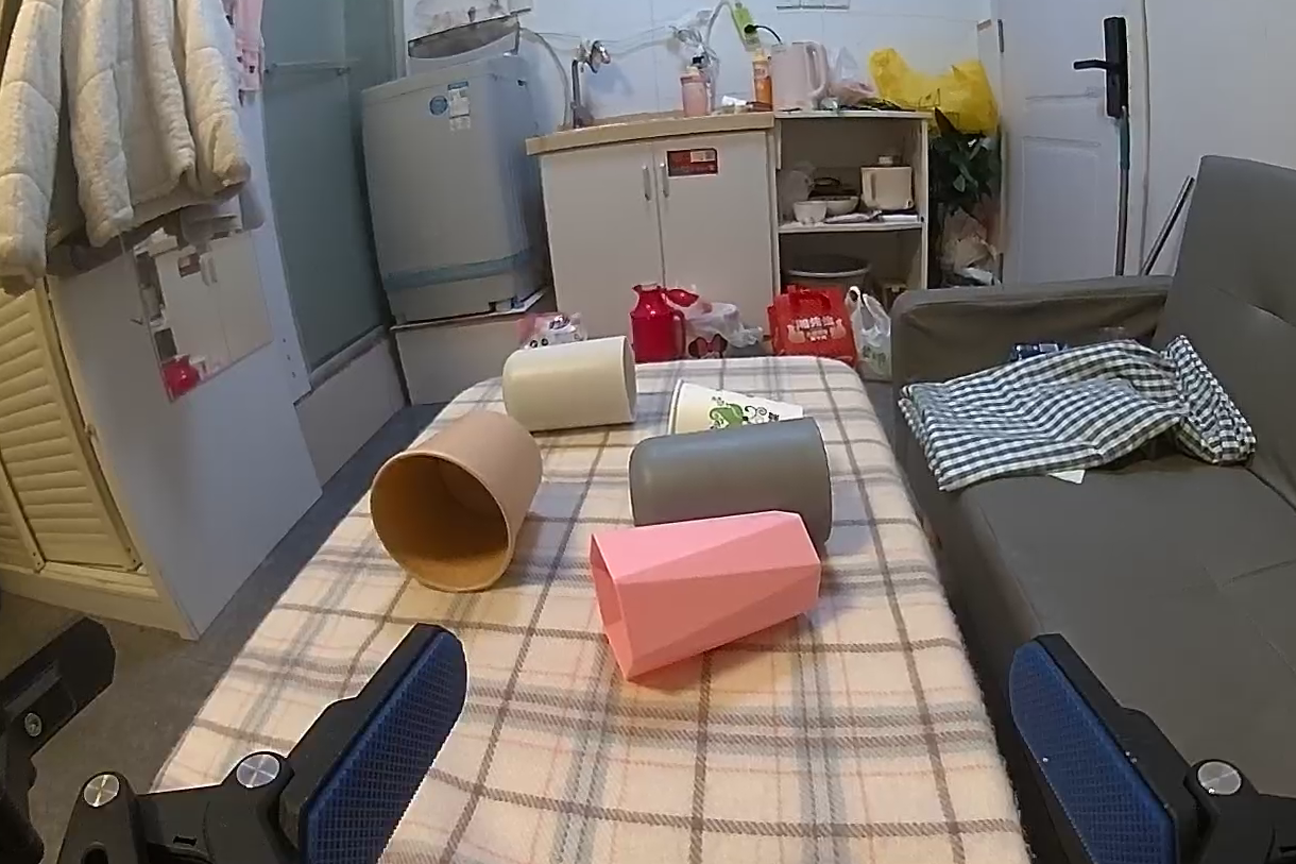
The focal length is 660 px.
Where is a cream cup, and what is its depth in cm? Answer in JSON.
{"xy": [569, 384], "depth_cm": 49.8}
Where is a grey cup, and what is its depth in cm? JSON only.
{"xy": [732, 480], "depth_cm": 33.9}
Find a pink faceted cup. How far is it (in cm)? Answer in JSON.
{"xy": [705, 590], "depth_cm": 27.2}
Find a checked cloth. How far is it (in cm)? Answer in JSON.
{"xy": [1084, 410], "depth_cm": 85.0}
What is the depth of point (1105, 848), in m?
0.066
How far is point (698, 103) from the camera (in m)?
1.852
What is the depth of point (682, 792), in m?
0.228
